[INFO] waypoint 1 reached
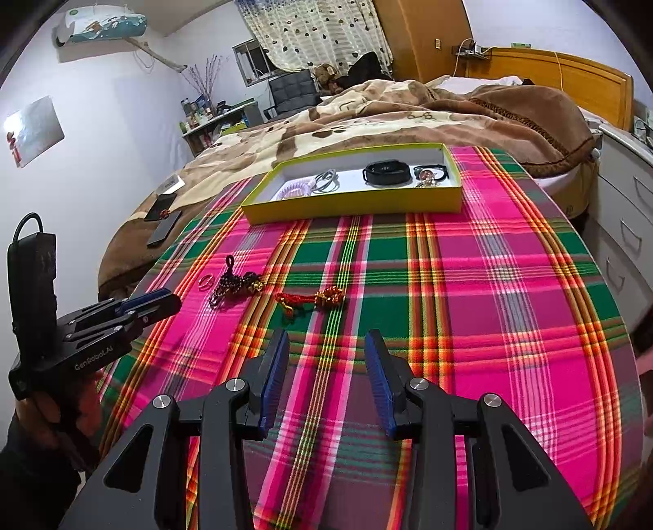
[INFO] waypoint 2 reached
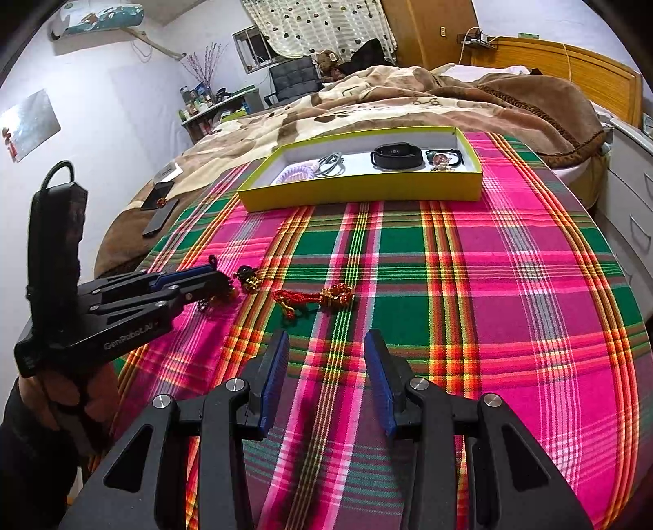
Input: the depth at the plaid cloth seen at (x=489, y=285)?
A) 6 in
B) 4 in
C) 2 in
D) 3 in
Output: A) 6 in
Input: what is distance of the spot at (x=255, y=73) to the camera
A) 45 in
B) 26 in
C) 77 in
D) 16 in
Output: C) 77 in
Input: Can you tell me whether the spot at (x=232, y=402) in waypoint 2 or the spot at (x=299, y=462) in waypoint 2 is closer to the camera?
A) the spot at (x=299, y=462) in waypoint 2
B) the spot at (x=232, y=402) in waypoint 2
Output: B) the spot at (x=232, y=402) in waypoint 2
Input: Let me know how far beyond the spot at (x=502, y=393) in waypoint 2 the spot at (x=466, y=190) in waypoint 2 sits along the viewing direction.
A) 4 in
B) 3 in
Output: A) 4 in
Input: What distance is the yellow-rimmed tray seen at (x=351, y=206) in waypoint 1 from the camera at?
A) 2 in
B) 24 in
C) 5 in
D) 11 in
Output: D) 11 in
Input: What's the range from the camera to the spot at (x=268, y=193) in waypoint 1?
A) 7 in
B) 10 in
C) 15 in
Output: C) 15 in
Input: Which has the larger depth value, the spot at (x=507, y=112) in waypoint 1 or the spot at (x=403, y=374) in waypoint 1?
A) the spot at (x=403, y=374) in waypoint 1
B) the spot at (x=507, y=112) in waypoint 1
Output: B) the spot at (x=507, y=112) in waypoint 1
